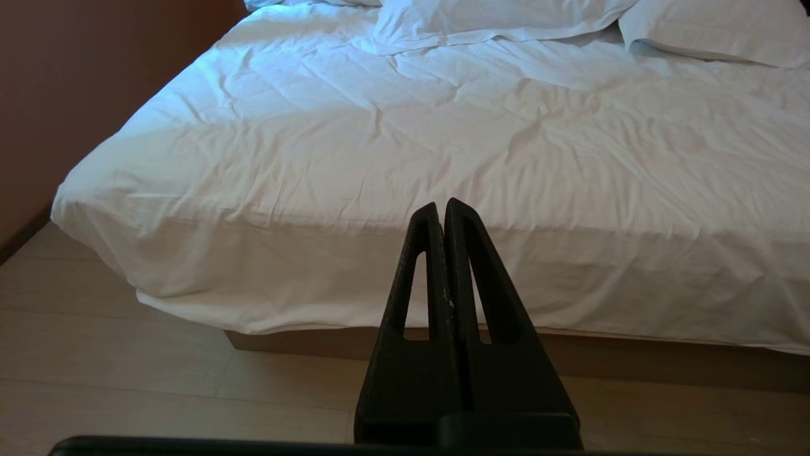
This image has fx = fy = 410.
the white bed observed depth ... 68.1 centimetres
